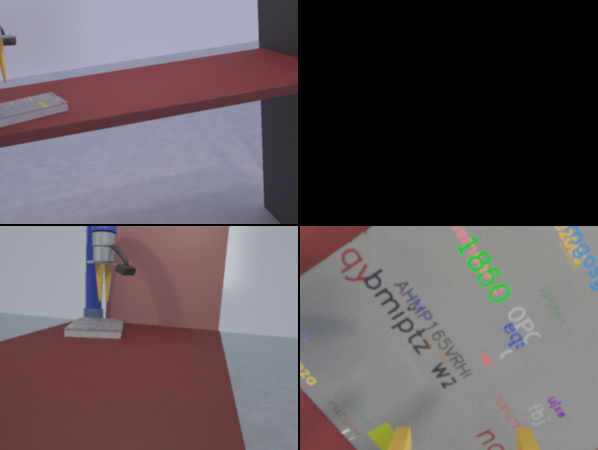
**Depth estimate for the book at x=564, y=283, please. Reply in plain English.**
15.9 centimeters, roughly.

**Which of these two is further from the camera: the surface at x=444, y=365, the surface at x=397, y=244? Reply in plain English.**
That's the surface at x=444, y=365.

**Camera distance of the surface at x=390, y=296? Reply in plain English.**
The camera is 16.4 centimeters from the surface at x=390, y=296.

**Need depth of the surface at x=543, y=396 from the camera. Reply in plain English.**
Its depth is about 18.5 centimeters.

